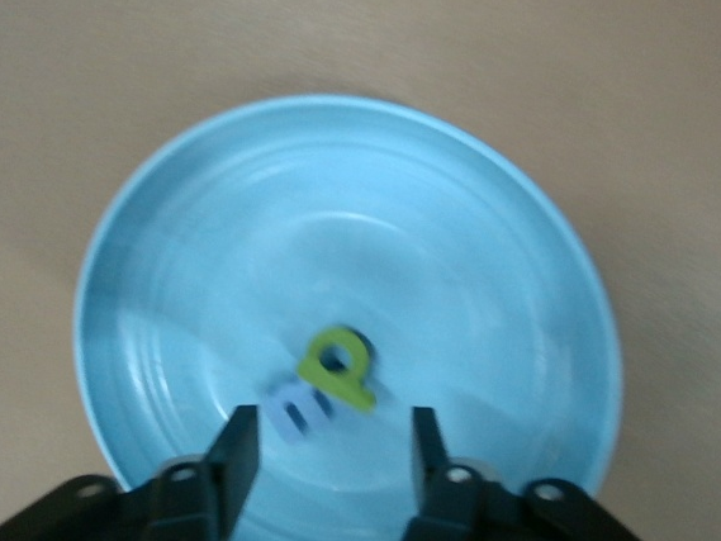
From the camera, how far is the spot at x=636, y=155 in cm? Roughly is fine.
17
Along the viewing direction, how far away is the plate at x=463, y=260 in cm? Roughly is fine.
18
How far does the camera sit from the pale blue letter at x=293, y=412 in cm? Roughly is fine.
21
Need to know the nearer one: the spot at x=616, y=539 or the yellow-green letter at x=338, y=368.
spot at x=616, y=539
distance from camera to the spot at x=458, y=181 in cm? Roughly is fine.
16
What's the depth of the spot at x=475, y=463 in this frame in cm? Roughly is fine.
12
Of the spot at x=491, y=461 and the spot at x=9, y=536, which sits deeper in the scene?
spot at x=491, y=461
Camera-to-spot at x=672, y=167 range in cm? Roughly is fine.
17
